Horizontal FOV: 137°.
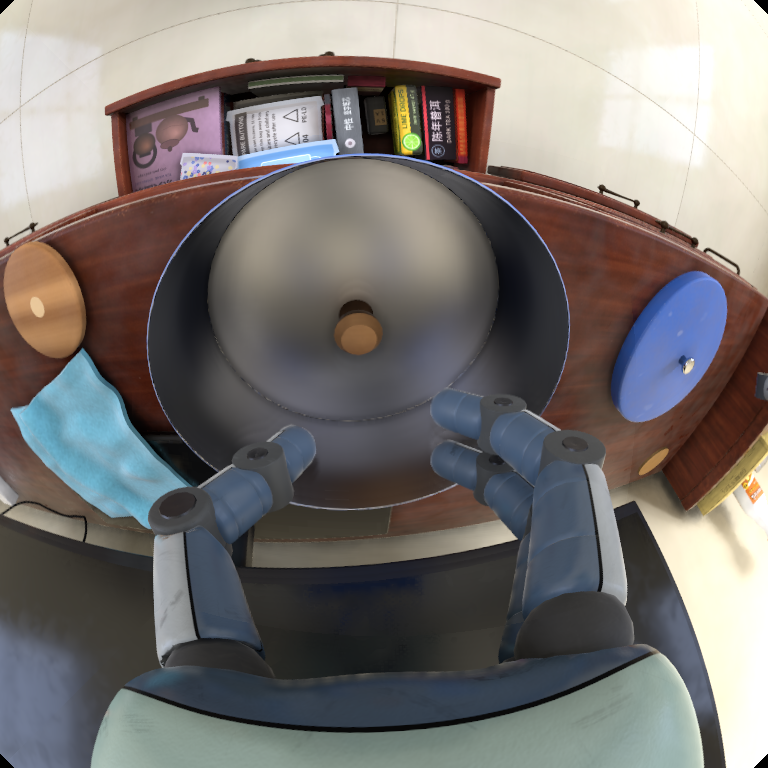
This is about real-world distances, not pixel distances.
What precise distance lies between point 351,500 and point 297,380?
0.093 m

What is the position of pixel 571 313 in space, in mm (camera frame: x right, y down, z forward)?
(151, -57, 224)

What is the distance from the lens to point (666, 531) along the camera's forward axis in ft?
1.435

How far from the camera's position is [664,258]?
0.636 ft

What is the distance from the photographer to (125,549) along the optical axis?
1.236 ft

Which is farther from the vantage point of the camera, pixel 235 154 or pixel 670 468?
pixel 670 468

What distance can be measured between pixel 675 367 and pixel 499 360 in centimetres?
25.7

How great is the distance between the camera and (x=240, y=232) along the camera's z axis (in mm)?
154

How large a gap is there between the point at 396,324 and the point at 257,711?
8.05 inches

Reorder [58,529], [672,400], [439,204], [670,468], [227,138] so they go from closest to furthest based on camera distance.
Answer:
[439,204] → [227,138] → [672,400] → [58,529] → [670,468]

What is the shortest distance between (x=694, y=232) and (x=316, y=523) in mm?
1194

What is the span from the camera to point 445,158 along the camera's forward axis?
12.51 inches

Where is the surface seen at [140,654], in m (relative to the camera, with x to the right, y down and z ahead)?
(-0.232, 0.258, 0.162)

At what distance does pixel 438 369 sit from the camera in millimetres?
238

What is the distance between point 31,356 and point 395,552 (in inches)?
20.86

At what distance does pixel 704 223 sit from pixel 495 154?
77.3 cm

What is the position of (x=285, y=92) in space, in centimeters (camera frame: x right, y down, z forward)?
(-11.8, -35.0, 25.9)

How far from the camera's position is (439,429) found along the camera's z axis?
233 millimetres

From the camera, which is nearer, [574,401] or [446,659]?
[446,659]

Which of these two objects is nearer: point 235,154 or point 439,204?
point 439,204

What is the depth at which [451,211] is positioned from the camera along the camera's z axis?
0.536ft

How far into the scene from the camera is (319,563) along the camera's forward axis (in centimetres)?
42.6

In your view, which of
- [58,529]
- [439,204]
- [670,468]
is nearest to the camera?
[439,204]
